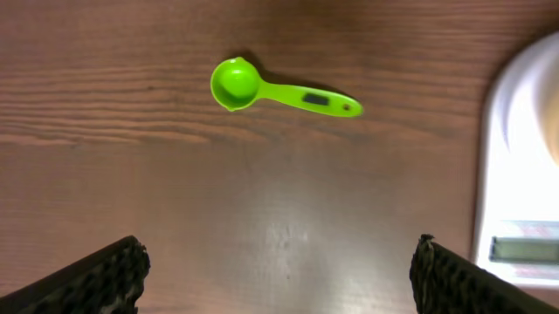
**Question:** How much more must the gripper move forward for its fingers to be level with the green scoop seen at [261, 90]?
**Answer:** about 19.3 cm

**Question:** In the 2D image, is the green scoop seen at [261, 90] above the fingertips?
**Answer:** yes

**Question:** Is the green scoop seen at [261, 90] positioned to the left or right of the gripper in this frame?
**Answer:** left

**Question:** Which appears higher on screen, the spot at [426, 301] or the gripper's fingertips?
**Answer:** the gripper's fingertips

